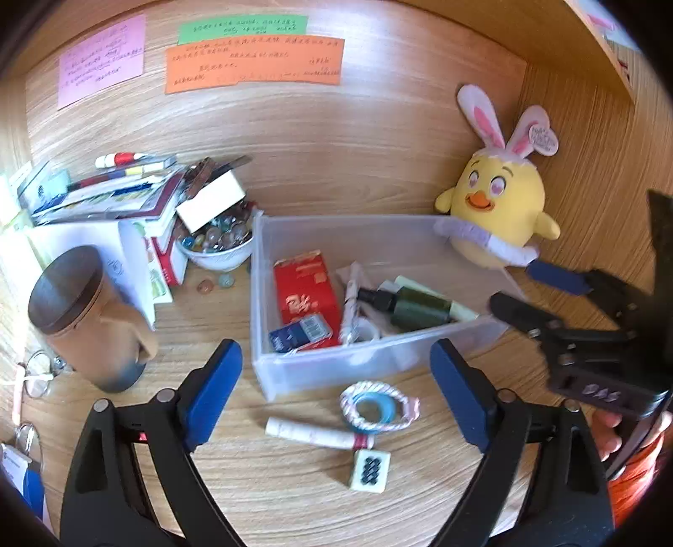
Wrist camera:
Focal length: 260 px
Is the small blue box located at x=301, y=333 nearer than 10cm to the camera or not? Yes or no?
No.

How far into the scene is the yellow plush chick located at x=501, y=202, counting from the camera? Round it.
28cm.

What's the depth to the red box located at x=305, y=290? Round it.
25cm.

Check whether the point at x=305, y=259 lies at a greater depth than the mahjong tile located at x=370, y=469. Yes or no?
Yes.

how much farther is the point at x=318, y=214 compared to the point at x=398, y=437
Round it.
19cm.

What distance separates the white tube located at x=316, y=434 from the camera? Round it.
16cm.

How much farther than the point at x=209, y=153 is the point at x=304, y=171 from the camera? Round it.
6cm.

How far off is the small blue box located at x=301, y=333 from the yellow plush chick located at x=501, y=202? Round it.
29cm.

